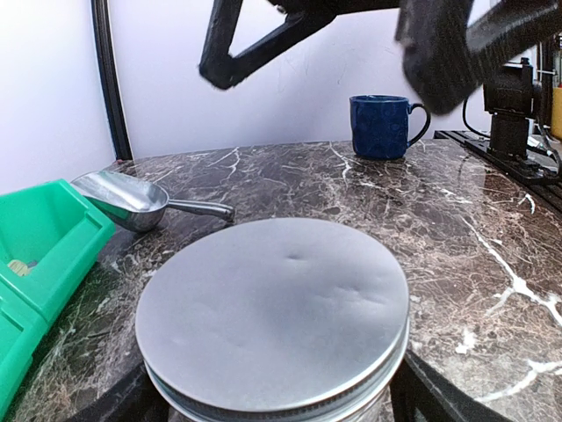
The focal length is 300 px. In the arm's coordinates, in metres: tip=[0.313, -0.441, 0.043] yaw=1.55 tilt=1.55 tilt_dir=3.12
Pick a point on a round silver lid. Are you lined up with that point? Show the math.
Round silver lid: pixel (277, 314)
Spot straight below the gripper: (281, 372)
Offset right in the picture ≈ 0.003 m
Offset up in the picture ≈ -0.004 m
Picture right, in the arm's axes = (cos(yaw), sin(yaw)) = (cos(1.55), sin(1.55)) = (0.021, 1.000)
Picture up, in the arm's axes = (-sin(yaw), cos(yaw)) = (-1.000, 0.021)
Move = offset right × picture right + offset up × picture up = 0.003 × (0.021, 1.000) + (-0.004) × (-1.000, 0.021) = (0.004, 0.003) m
Goal = tip + move = (0.313, -0.441) + (0.004, 0.003) = (0.317, -0.438) m
Distance to move = √(0.004² + 0.003²) = 0.005 m
Lined up (within 0.02 m)? 0.005 < 0.02, so yes
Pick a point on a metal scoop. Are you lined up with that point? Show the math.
Metal scoop: pixel (135, 202)
Spot straight below the gripper: (281, 372)
Offset right in the picture ≈ -0.136 m
Offset up in the picture ≈ 0.185 m
Picture right, in the arm's axes = (cos(yaw), sin(yaw)) = (cos(1.55), sin(1.55)) = (0.021, 1.000)
Picture up, in the arm's axes = (-sin(yaw), cos(yaw)) = (-1.000, 0.021)
Move = offset right × picture right + offset up × picture up = -0.136 × (0.021, 1.000) + 0.185 × (-1.000, 0.021) = (-0.188, -0.132) m
Goal = tip + move = (0.313, -0.441) + (-0.188, -0.132) = (0.125, -0.573) m
Distance to move = √((-0.188)² + (-0.132)²) = 0.230 m
Lined up (within 0.02 m)? 0.230 ≥ 0.02, so no
